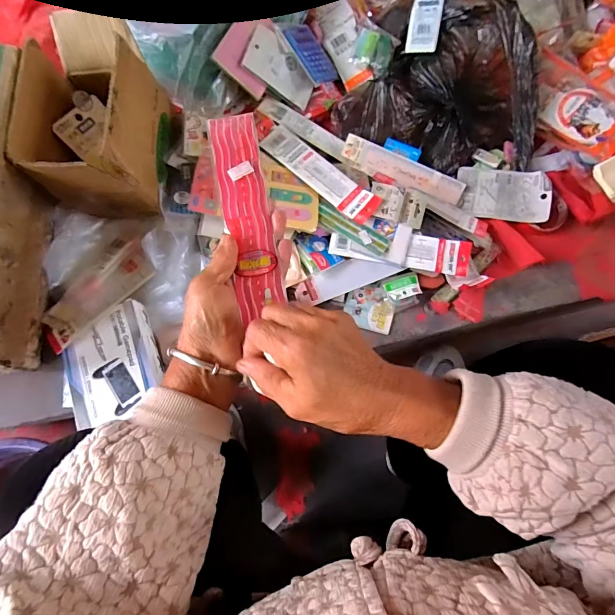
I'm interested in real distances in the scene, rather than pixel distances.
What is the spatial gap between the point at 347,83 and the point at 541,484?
2.144 feet

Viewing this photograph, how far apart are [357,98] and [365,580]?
0.62m

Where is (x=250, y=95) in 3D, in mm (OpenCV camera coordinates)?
(-89, -335, 595)

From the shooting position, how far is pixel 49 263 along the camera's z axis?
21.02 inches

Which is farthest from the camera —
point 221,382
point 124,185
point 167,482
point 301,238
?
point 301,238

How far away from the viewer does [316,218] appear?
0.56 metres

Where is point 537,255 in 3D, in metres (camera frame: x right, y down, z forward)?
(0.354, -0.081, 0.582)

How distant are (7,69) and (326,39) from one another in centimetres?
47.3

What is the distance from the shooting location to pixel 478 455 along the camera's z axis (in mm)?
233

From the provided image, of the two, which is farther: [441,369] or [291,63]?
[441,369]

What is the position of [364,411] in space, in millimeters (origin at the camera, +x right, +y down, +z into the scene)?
(36, 66, 239)

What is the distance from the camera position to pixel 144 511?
0.752ft

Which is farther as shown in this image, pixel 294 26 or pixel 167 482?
pixel 294 26

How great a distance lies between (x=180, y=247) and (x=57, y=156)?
20.8cm

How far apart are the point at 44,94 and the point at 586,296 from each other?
822mm

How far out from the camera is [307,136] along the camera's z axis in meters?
0.61

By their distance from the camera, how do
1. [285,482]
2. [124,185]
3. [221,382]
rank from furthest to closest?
[285,482] > [124,185] > [221,382]

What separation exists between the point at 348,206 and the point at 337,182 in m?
0.04

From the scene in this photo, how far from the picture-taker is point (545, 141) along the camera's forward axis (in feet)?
2.01

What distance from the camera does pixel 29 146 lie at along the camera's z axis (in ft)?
1.57

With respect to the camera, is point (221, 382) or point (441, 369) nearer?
point (221, 382)

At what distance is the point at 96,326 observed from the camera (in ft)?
1.71

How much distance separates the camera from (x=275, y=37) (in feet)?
1.94
